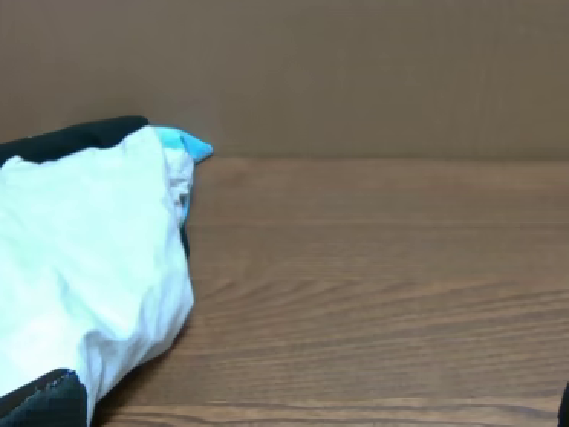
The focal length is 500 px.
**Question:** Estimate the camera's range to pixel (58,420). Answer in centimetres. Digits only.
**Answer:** 9.0

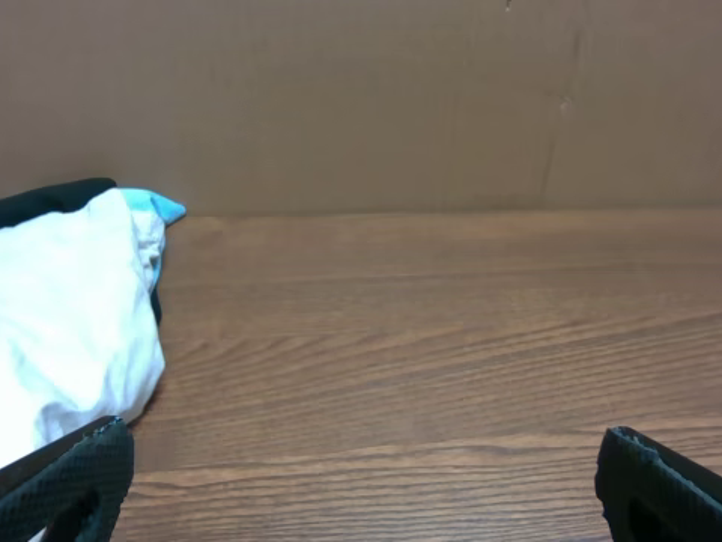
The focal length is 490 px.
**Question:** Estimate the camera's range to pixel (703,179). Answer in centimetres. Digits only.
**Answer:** 70.8

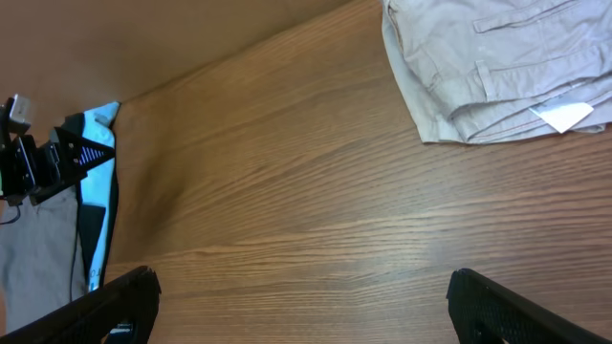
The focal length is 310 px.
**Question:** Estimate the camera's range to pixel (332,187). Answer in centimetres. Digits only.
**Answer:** 47.3

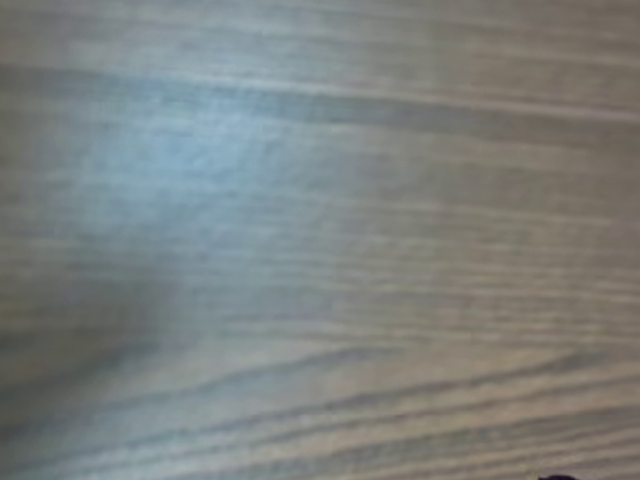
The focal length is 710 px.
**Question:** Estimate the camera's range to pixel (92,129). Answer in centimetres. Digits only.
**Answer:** 23.1

